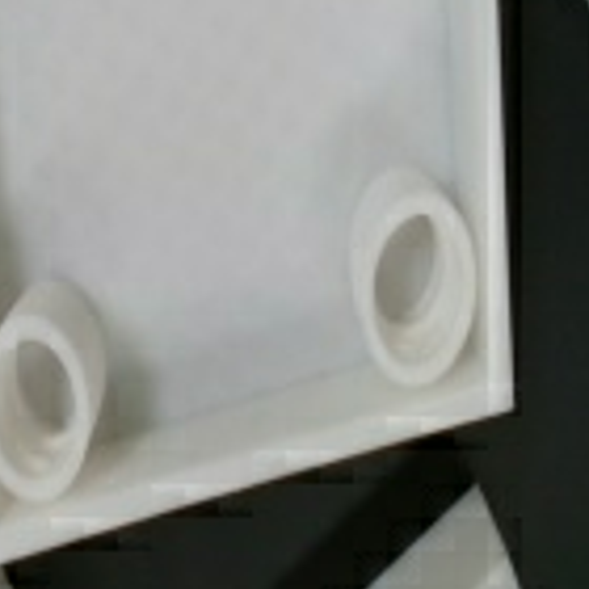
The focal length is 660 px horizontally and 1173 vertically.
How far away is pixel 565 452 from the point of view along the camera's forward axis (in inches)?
9.28

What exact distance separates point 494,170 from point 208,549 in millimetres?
119

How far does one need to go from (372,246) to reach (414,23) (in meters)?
0.044

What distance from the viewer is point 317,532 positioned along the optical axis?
0.233 meters

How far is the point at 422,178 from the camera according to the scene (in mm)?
204

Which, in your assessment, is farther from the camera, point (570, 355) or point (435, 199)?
point (570, 355)

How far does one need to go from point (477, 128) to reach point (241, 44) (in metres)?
0.071

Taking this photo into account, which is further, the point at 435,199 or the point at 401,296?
the point at 401,296

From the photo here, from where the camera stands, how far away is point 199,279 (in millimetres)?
216

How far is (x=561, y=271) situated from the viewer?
0.739 feet

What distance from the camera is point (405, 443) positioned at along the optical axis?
230 mm

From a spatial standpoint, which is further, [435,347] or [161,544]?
[161,544]

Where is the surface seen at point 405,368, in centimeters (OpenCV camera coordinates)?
(3.2, 1.2, 19.5)

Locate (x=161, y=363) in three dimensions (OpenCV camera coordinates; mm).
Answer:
(-44, 13, 220)

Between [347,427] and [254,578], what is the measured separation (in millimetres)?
59

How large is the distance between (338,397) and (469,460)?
54 mm

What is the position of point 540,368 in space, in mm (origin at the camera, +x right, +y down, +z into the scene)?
(83, 14, 230)

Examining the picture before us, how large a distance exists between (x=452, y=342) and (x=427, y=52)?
52mm

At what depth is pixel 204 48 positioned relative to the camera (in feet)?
0.671

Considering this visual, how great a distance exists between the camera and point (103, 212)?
0.211 metres

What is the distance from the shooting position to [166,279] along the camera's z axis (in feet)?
0.706
